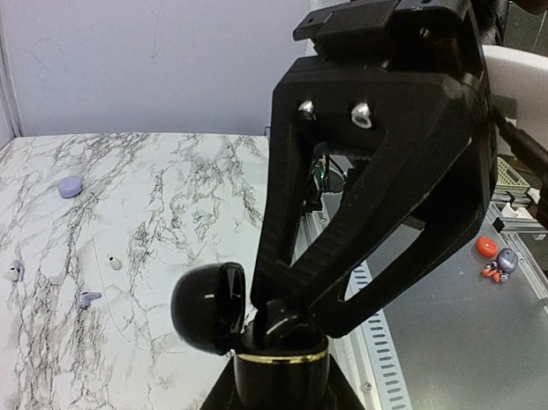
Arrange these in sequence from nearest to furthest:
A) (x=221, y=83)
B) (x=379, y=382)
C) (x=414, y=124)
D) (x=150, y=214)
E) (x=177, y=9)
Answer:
(x=414, y=124), (x=379, y=382), (x=150, y=214), (x=177, y=9), (x=221, y=83)

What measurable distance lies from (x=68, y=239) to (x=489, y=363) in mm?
651

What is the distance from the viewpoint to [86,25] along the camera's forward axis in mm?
507

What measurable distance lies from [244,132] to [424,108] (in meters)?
0.70

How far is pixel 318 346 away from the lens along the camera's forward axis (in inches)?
2.34

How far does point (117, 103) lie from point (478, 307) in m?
0.87

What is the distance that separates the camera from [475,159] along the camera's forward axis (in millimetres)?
79

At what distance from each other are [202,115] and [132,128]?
18.8 centimetres

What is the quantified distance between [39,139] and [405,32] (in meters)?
0.83

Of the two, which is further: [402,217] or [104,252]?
[104,252]

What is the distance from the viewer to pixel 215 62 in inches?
24.15

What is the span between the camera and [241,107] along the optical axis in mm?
691

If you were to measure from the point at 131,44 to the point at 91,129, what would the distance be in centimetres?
25.7

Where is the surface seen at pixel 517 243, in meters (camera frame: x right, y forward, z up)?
(0.555, 0.519, -0.085)

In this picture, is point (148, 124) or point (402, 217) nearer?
point (402, 217)

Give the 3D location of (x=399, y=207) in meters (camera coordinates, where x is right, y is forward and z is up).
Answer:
(0.031, 0.069, -0.001)

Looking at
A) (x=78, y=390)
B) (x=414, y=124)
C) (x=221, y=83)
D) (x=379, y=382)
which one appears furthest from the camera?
(x=221, y=83)

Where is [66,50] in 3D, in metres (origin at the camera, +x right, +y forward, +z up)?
(-0.501, 0.534, 0.375)

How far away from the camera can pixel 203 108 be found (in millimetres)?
684

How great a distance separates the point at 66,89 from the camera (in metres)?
0.60

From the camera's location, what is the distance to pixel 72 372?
0.795 feet

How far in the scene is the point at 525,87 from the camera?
0.222 ft
